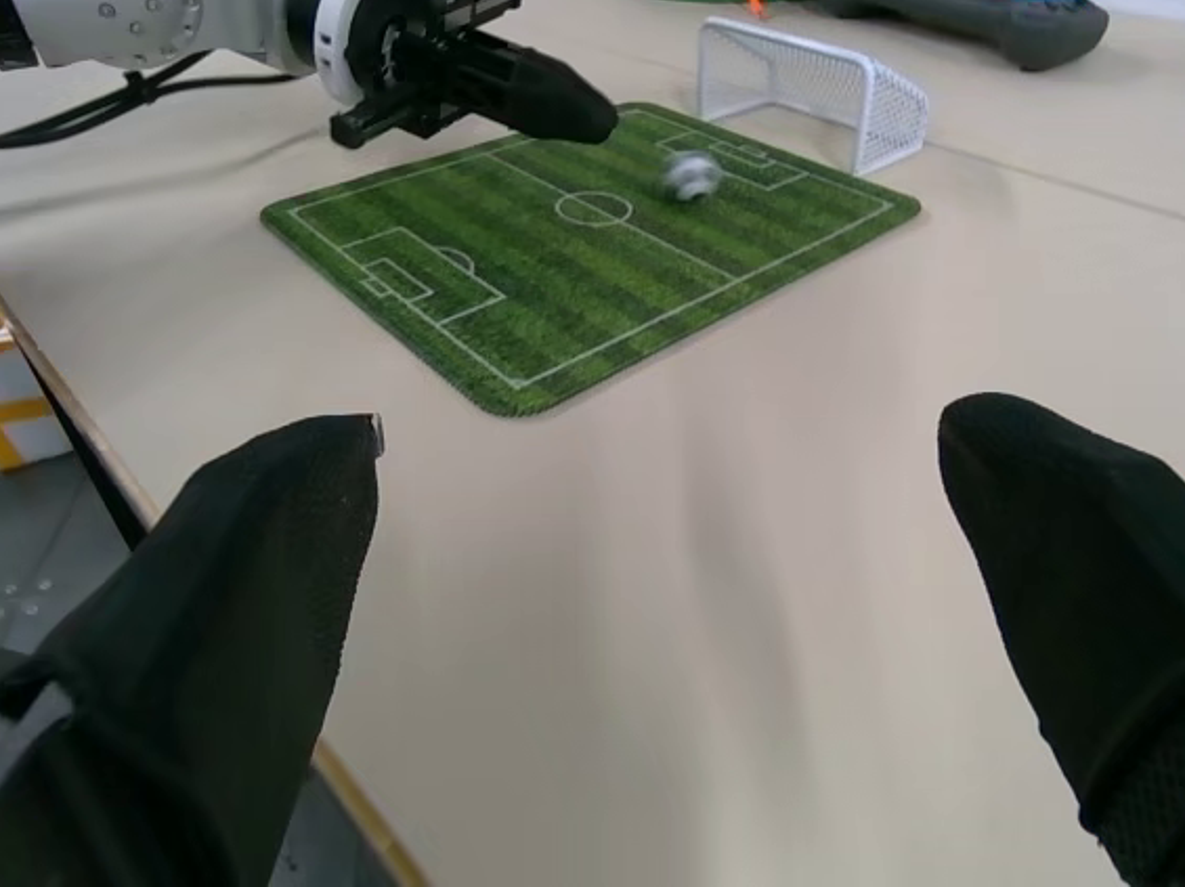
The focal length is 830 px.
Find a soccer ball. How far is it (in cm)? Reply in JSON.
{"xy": [691, 172], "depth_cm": 37.7}
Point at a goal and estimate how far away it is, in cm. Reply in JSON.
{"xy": [848, 95], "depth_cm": 41.7}
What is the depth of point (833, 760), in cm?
16.5
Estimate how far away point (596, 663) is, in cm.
18.4
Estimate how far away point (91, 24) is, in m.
0.325
